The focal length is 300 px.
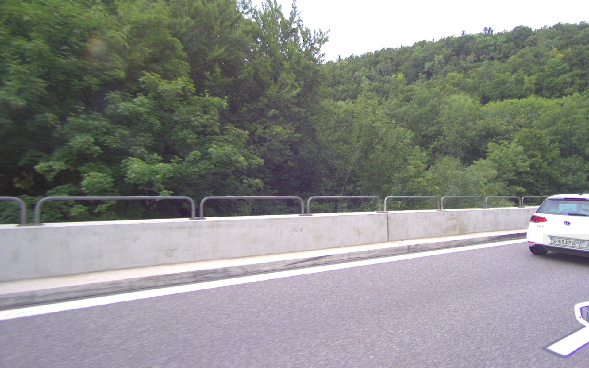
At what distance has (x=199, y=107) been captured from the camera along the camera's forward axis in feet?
29.1

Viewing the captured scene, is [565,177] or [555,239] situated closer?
[555,239]

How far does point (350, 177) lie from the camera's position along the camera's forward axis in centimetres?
1524

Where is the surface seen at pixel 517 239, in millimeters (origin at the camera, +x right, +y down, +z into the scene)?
(4294, 986, 5874)

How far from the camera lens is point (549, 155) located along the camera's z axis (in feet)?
150

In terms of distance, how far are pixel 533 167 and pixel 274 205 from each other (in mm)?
47151

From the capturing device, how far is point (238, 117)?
13997 millimetres

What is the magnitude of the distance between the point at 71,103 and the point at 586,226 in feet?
36.0

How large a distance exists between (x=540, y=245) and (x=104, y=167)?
374 inches

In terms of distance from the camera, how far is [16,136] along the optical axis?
275 inches

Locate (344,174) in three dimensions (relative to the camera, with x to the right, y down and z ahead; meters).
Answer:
(2.31, -0.57, 14.58)

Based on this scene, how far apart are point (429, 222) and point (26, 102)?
10.2 m

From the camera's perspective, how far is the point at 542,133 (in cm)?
5113

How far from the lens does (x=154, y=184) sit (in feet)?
26.3

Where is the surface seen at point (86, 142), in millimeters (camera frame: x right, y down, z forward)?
(-4728, -950, 6779)

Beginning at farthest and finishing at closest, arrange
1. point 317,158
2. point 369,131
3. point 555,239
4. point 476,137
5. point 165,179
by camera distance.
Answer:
1. point 476,137
2. point 317,158
3. point 369,131
4. point 165,179
5. point 555,239

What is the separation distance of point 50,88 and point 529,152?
54793 mm

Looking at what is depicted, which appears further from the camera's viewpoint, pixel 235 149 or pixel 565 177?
pixel 565 177

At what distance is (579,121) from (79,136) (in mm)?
62951

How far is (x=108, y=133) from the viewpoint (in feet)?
24.3

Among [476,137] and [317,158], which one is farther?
[476,137]

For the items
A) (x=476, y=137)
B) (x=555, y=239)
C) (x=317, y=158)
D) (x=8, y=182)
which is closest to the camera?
(x=555, y=239)

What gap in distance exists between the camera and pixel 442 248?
24.0ft
